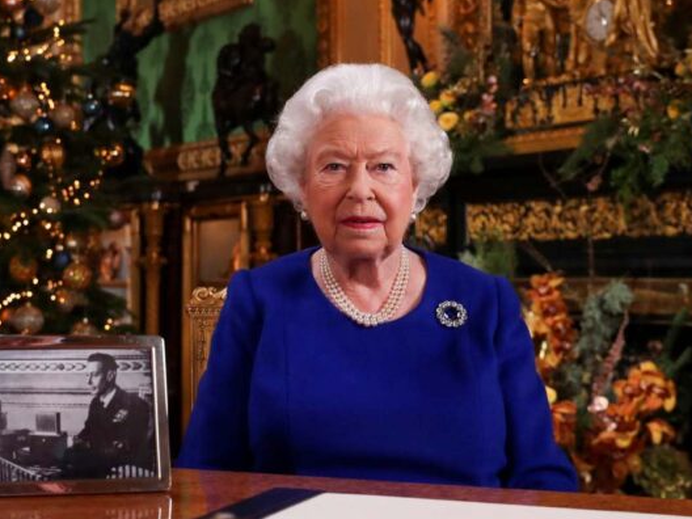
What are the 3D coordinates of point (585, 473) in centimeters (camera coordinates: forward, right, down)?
(400, 68, 61)

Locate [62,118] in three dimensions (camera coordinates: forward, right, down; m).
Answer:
(5.58, -1.18, -0.58)

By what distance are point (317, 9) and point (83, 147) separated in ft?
6.22

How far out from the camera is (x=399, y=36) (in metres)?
6.67

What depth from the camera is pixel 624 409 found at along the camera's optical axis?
12.8 feet

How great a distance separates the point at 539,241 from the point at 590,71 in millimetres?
692

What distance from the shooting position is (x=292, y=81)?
744 cm

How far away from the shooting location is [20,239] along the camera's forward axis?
213 inches

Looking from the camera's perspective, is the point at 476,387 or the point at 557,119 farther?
the point at 557,119

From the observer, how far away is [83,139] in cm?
581

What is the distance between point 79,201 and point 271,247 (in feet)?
4.87

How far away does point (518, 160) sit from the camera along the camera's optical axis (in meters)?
5.44

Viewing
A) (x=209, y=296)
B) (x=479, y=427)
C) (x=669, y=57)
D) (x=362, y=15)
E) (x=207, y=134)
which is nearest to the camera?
(x=479, y=427)

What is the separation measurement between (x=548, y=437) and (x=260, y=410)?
0.43 m

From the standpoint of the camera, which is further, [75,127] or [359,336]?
[75,127]

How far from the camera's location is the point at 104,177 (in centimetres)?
702

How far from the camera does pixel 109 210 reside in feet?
18.7

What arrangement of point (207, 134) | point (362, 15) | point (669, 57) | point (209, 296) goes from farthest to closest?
1. point (207, 134)
2. point (362, 15)
3. point (669, 57)
4. point (209, 296)

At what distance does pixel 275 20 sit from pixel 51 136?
2.28 m

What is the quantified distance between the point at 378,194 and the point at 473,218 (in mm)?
3870

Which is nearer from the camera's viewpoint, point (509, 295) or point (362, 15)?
point (509, 295)

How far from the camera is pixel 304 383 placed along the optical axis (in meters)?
1.98

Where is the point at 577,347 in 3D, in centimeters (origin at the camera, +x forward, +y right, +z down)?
(446, 73, 28)
